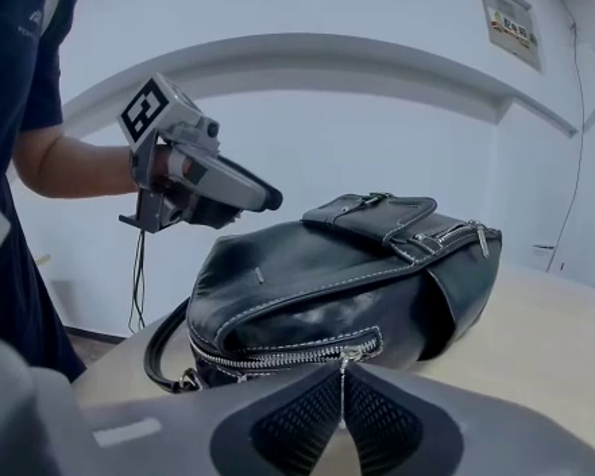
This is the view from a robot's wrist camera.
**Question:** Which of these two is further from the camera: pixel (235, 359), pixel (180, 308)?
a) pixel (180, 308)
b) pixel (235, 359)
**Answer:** a) pixel (180, 308)

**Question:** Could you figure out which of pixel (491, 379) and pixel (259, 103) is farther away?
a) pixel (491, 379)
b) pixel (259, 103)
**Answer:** b) pixel (259, 103)

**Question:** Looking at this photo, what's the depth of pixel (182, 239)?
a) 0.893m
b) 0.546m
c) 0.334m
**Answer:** a) 0.893m

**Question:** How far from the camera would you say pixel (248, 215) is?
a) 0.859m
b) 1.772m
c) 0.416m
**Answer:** a) 0.859m

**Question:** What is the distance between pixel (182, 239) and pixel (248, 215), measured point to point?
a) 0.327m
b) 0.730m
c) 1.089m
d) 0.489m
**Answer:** a) 0.327m

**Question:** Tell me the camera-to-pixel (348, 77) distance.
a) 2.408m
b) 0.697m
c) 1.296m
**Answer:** b) 0.697m

